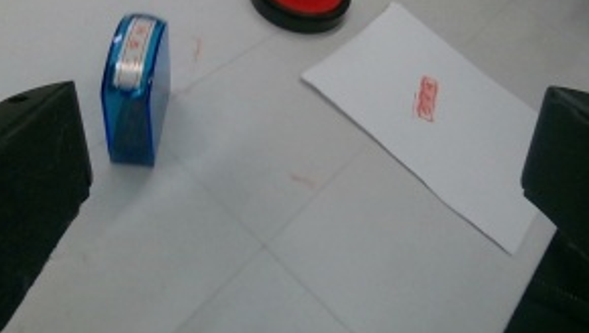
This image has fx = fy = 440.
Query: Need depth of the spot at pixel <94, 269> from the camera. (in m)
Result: 0.184 m
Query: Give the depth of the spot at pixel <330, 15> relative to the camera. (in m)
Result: 0.283 m
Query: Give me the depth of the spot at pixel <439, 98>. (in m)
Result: 0.285 m
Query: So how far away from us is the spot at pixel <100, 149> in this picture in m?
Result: 0.211 m
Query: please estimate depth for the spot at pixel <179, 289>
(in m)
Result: 0.188 m
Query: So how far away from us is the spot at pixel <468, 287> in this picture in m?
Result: 0.223 m
